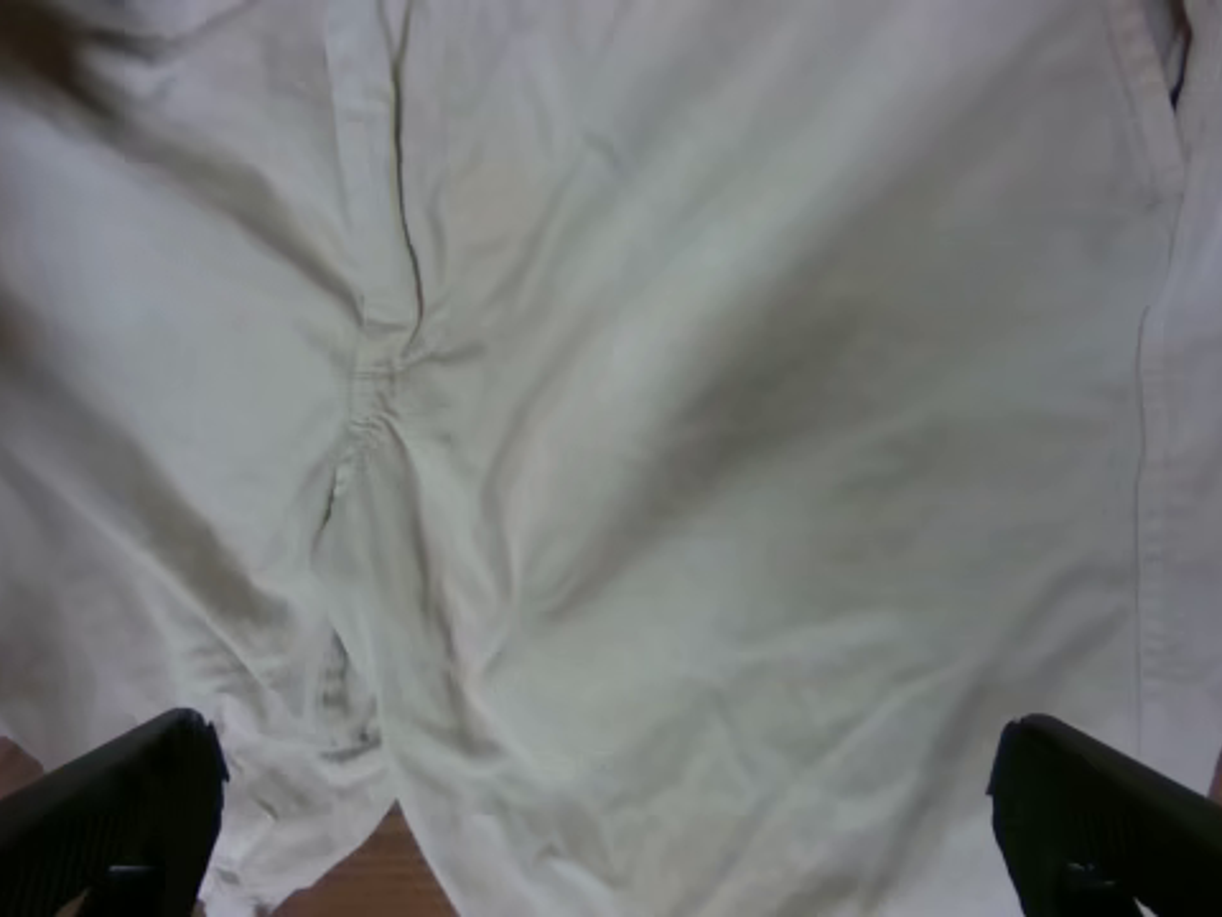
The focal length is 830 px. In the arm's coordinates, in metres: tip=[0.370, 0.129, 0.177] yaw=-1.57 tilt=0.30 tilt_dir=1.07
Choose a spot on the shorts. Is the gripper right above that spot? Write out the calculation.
Shorts: pixel (576, 398)
Where the gripper would land: (762, 407)
Offset right in the image ≈ -0.063 m
Offset up in the image ≈ -0.002 m
Image right, in the arm's axes = (cos(yaw), sin(yaw)) = (cos(-1.57), sin(-1.57)) = (0.001, -1.000)
Image up, in the arm's axes = (-sin(yaw), cos(yaw)) = (1.000, 0.001)
Move = offset right * image right + offset up * image up = -0.063 * (0.001, -1.000) + (-0.002) * (1.000, 0.001) = (-0.002, 0.063) m
New position = tip + move = (0.370, 0.129) + (-0.002, 0.063) = (0.368, 0.192) m
Distance to move = sqrt((-0.002)^2 + 0.063^2) = 0.063 m
Lined up (within 0.02 m)? 0.063 >= 0.02, so no
